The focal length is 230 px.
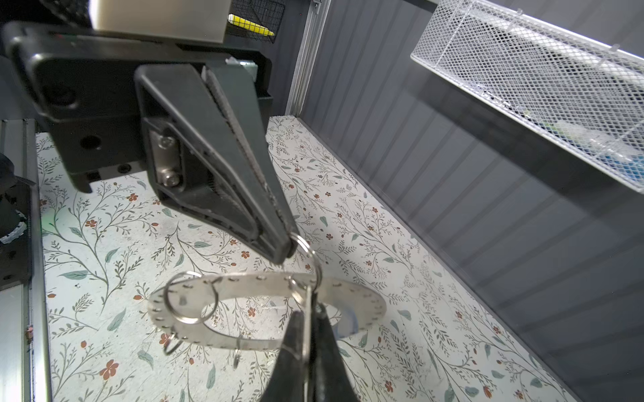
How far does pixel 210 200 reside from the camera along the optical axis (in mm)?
113

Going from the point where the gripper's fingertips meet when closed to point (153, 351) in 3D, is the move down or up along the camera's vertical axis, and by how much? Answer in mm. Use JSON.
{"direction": "down", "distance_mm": 152}

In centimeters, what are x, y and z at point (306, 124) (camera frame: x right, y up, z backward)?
(-1.7, 26.5, -89.7)

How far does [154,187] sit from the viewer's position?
4.58 inches

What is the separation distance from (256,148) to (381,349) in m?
0.443

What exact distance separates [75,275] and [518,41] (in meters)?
0.783

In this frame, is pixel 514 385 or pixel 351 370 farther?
pixel 514 385

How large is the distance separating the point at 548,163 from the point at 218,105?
1.960ft

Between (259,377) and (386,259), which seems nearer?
(259,377)

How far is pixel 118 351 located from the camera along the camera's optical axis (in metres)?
0.302

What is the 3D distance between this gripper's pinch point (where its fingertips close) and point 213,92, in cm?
10.0

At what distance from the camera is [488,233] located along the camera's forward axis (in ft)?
1.755

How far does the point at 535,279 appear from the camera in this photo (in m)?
0.488

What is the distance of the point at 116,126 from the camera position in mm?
96

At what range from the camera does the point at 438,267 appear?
58.2 cm

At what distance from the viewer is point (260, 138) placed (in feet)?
0.316

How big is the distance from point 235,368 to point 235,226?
32.6cm

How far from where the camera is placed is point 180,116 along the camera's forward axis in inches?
3.22

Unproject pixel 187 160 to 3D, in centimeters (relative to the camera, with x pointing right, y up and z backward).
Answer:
(-5.7, 1.5, -10.5)

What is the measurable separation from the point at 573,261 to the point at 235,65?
0.660 meters

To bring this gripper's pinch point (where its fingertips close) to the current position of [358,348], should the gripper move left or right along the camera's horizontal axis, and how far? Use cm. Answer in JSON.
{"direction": "right", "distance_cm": 8.5}

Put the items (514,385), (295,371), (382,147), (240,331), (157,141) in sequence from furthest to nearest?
1. (382,147)
2. (514,385)
3. (240,331)
4. (157,141)
5. (295,371)

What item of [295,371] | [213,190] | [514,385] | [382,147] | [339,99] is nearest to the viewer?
[295,371]

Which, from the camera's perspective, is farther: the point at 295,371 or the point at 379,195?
the point at 379,195

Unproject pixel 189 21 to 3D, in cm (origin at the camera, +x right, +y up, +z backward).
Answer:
(-5.4, 7.4, -10.2)

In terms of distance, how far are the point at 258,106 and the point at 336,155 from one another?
718mm

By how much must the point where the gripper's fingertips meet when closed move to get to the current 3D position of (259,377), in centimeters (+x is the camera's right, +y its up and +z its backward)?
(-7.3, -19.7, -23.4)
